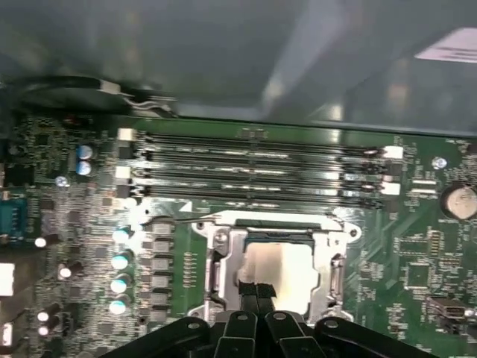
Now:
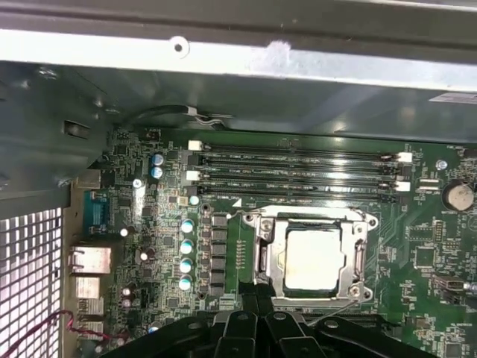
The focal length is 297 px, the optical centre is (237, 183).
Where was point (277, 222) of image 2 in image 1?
[235, 231]
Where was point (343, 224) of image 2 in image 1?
[316, 235]
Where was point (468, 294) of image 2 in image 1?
[470, 322]
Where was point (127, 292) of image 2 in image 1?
[45, 317]
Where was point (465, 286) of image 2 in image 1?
[467, 313]
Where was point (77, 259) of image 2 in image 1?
out of view
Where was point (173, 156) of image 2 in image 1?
[107, 149]
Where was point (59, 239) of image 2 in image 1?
out of view
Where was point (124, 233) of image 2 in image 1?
[41, 243]
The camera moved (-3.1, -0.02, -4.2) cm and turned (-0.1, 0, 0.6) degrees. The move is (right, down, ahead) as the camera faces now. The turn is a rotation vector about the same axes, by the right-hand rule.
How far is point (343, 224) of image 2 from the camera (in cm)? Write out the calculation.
Same point in image 1: (316, 235)
Lens distortion: small
Without the rotation = (316, 235) rotated by (0.1, 0, -0.6) degrees = (317, 234)
Parallax in x = 317 − 343 = -26 px
Pixels from centre = 317 − 237 = 80 px
Depth = (focal length × move right − pixels from centre × move ahead) ÷ parallax = (297 × (-3.1) − 80 × (-4.2)) ÷ (-26) = (-920.7 − (-336)) ÷ (-26) = -584.7 ÷ (-26) = 22.5 cm
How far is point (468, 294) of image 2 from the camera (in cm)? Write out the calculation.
Same point in image 1: (470, 322)
Lens distortion: small
Without the rotation = (470, 322) rotated by (0.1, 0, -0.6) degrees = (471, 319)
Parallax in y = 319 − 294 = 25 px
Pixels from centre = 319 − 183 = 136 px
Depth = (focal length × move down − pixels from centre × move ahead) ÷ parallax = (297 × (-0.02) − 136 × (-4.2)) ÷ 25 = (-5.94 − (-571.2)) ÷ 25 = 565.26 ÷ 25 = 22.6 cm
